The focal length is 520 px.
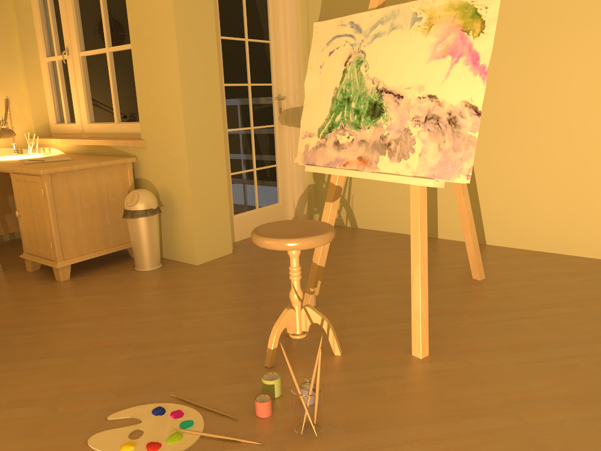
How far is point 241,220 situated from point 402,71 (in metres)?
2.21

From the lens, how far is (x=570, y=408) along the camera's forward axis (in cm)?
178

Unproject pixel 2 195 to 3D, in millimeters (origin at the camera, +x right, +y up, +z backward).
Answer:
(-2416, 245, -4222)

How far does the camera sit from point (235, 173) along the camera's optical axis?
401cm

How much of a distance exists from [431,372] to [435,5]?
1447 millimetres

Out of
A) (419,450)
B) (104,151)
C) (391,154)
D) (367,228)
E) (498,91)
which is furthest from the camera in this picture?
(367,228)

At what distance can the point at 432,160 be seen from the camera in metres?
2.04

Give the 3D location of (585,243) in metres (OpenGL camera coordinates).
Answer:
(1.83, -0.12, -3.34)

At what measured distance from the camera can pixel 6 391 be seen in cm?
204

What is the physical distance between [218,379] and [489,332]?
4.02 ft

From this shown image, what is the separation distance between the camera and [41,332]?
101 inches

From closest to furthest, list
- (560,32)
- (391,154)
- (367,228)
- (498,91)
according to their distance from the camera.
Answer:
(391,154) < (560,32) < (498,91) < (367,228)

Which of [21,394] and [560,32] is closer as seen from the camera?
[21,394]

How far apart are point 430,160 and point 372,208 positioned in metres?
2.19

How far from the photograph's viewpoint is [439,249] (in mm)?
3661

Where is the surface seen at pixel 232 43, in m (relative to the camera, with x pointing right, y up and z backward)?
(-0.51, 1.34, -3.85)

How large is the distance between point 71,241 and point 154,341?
4.31 feet

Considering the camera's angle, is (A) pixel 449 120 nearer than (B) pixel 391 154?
Yes

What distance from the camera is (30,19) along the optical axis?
4359mm

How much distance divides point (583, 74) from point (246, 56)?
2309mm

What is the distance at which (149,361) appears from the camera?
7.32 ft

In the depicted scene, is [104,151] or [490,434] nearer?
[490,434]

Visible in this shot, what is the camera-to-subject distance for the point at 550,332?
2.34 m
